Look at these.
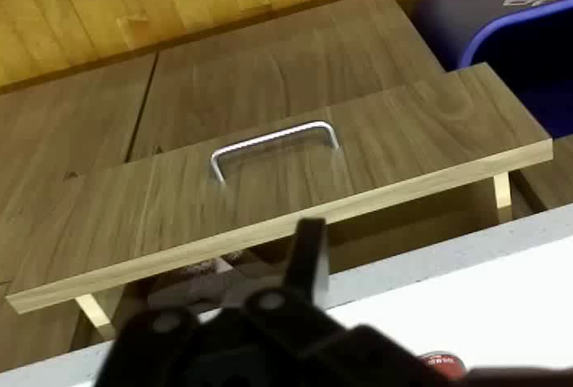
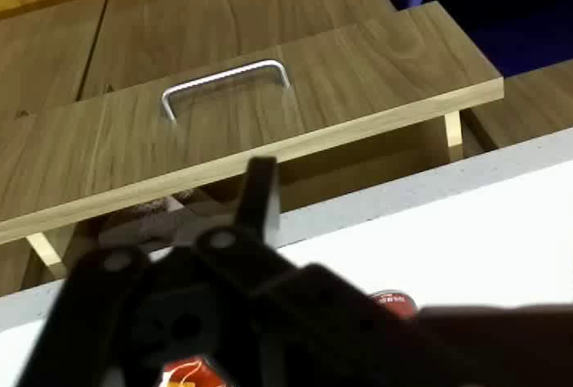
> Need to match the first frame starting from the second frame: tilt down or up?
Up
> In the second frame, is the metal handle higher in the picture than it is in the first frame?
Yes
